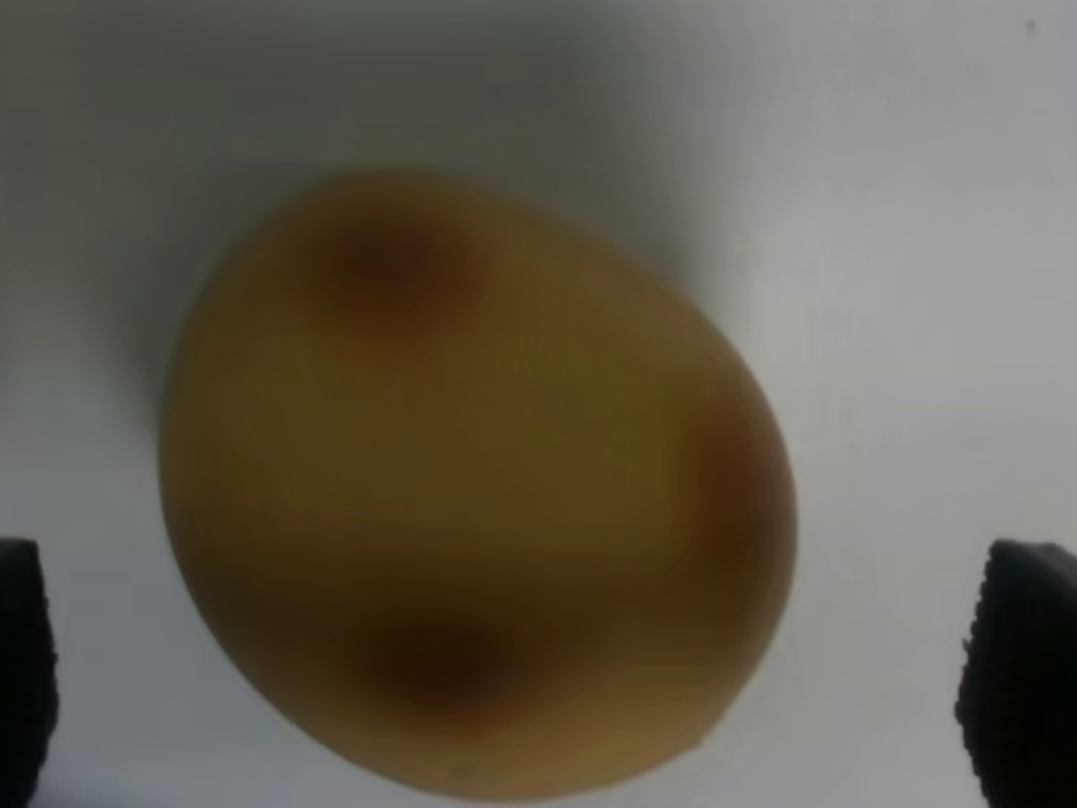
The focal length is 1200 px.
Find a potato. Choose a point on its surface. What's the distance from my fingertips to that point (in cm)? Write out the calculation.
Where the fingertips would meet: at (526, 645), depth ≈ 12.0 cm
Potato: at (476, 490), depth ≈ 11.9 cm
Ahead = object depth - fingertip depth = 11.9 - 12.0 = -0.1 cm
Right of the fingertips ≈ -0.5 cm
Down from the fingertips ≈ -1.5 cm
Total distance = sqrt(ahead^2 + right^2 + down^2) = sqrt((-0.1)^2 + (-0.5)^2 + (-1.5)^2) = 1.6 cm
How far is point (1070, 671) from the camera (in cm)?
10.3
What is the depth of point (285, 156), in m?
0.16
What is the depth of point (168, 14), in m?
0.15
